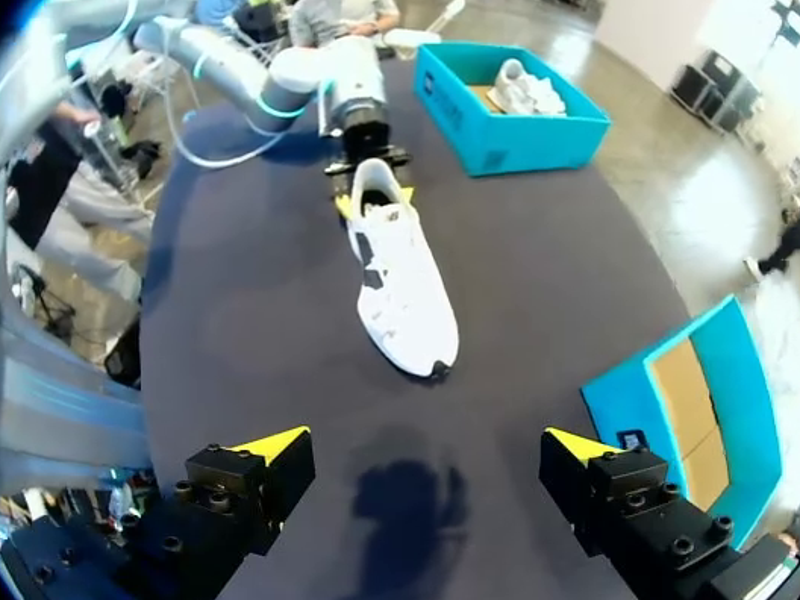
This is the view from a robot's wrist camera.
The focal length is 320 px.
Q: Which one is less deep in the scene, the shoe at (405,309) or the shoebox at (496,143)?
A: The shoe is nearer.
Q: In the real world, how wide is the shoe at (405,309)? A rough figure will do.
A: Somewhere near 9 cm.
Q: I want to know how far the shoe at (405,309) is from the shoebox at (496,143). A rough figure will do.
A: My estimate is 34 cm.
